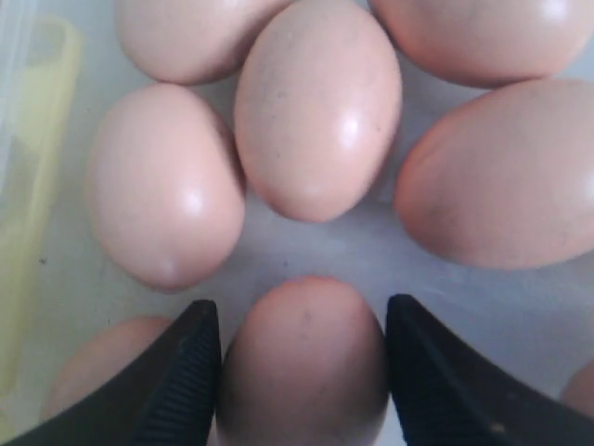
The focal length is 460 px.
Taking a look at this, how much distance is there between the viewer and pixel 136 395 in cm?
7.6

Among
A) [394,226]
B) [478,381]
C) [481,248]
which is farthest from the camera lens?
[394,226]

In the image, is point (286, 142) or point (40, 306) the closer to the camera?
point (286, 142)

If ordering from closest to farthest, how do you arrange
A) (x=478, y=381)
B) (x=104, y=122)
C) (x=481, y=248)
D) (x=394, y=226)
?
(x=478, y=381) < (x=481, y=248) < (x=104, y=122) < (x=394, y=226)

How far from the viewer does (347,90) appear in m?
0.102

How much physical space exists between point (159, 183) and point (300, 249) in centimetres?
5.5

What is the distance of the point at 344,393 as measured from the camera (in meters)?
0.098

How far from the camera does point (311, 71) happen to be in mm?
102

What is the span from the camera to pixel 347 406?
9.7cm

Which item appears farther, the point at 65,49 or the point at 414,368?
the point at 65,49

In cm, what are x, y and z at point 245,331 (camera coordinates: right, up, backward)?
(-1.2, -3.0, -10.8)

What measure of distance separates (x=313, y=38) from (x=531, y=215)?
0.196 feet

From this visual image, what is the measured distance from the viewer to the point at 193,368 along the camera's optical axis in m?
0.094

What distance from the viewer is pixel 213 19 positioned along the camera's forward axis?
116mm

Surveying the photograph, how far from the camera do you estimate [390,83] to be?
10.7 centimetres

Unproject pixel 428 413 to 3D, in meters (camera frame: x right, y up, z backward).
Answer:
(0.025, -0.040, -0.088)

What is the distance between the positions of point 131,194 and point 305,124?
4.6cm

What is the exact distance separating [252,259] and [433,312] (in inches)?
2.34

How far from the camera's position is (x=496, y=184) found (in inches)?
3.72

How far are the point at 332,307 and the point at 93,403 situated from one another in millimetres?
53

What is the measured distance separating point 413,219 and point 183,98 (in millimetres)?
67

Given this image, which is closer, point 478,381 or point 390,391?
point 478,381

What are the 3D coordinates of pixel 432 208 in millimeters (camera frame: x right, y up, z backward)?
(31, -1, -103)
